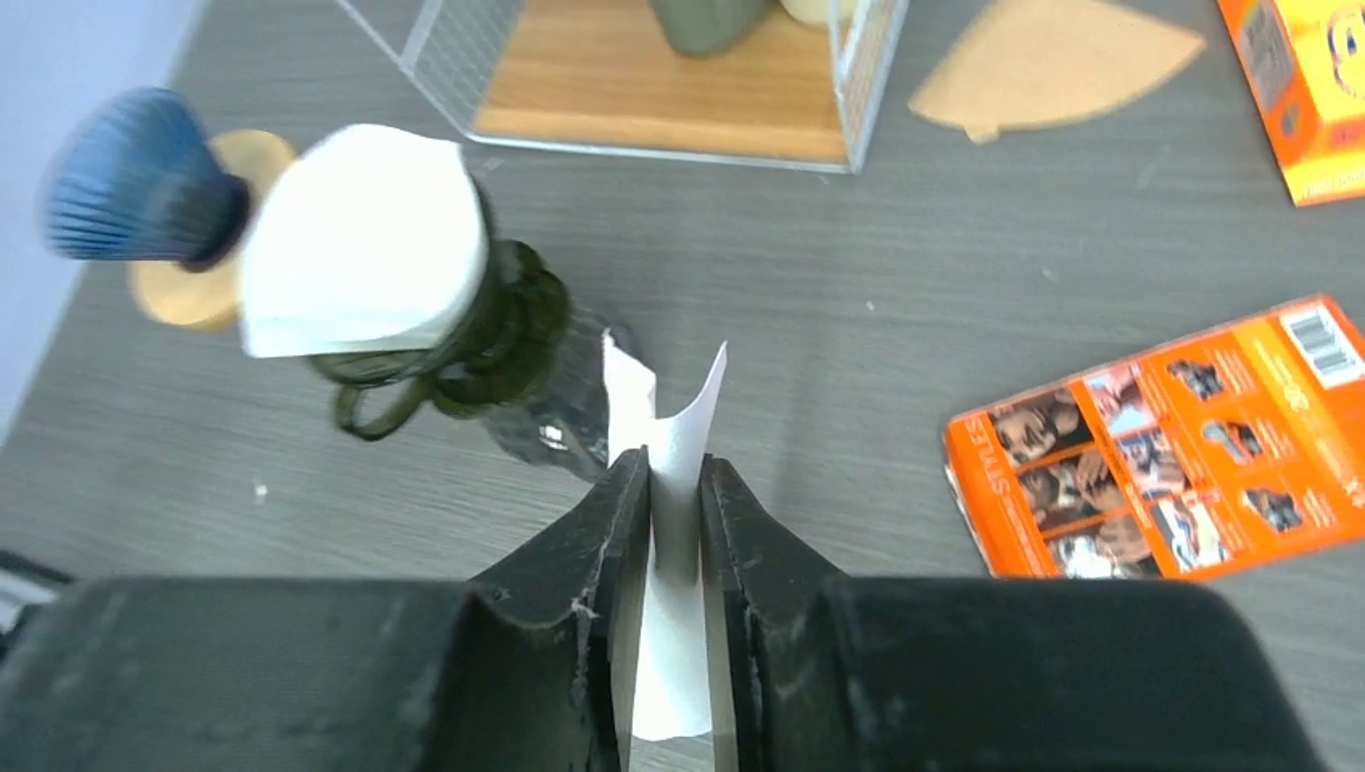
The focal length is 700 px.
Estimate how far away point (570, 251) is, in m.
0.478
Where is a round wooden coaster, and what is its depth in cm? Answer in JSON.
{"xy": [187, 298], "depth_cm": 37.0}
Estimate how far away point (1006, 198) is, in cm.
39.4
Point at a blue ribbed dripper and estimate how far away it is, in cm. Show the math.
Pixel: (144, 201)
Endpoints: (65, 254), (208, 146)
Size in pixels = √((208 - 65)² + (254 - 146)²) = 179 px
Actual size ≈ 8.5 cm
Distance = focal length · actual size / size in pixels = 700 · 8.5 / 179 = 33.2 cm
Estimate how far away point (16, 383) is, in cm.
63.4
